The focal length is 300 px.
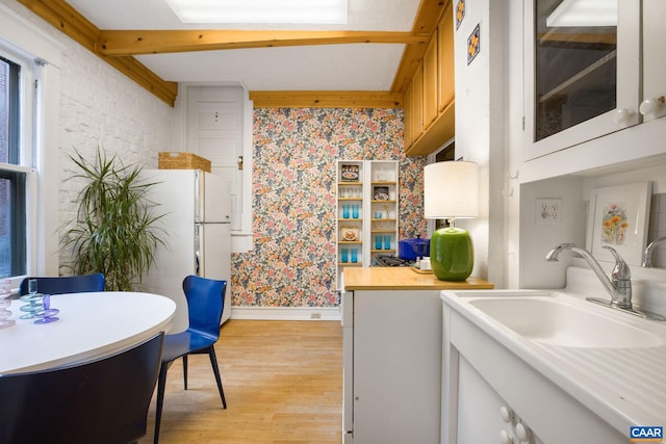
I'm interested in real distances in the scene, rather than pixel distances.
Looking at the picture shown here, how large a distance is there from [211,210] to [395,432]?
2.68m

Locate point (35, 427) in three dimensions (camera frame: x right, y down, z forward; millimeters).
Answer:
(-749, 519, 761)

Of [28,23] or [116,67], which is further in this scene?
[116,67]

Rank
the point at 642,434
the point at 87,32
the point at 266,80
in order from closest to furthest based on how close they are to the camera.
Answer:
1. the point at 642,434
2. the point at 87,32
3. the point at 266,80

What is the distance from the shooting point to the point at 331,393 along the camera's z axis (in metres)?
2.14

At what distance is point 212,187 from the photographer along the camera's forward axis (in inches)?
128

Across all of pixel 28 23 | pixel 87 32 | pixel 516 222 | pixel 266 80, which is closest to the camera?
pixel 516 222

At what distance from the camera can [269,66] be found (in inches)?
124

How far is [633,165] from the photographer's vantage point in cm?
95

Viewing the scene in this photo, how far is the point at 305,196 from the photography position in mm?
3811

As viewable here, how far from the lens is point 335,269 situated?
375 centimetres

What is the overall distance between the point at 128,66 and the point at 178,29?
82 centimetres

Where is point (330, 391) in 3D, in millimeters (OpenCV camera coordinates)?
(-19, 1218, 2168)

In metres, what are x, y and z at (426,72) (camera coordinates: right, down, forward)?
(0.83, -1.33, 2.68)

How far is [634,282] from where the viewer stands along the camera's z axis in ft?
3.36

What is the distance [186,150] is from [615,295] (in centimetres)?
422

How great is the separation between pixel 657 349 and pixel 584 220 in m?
0.75

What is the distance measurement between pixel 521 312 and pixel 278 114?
3.44 m

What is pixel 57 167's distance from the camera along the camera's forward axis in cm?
224

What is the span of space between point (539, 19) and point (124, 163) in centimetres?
340

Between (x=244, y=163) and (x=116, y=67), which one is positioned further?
(x=244, y=163)

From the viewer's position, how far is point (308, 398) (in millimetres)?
2076

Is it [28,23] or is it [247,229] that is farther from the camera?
[247,229]
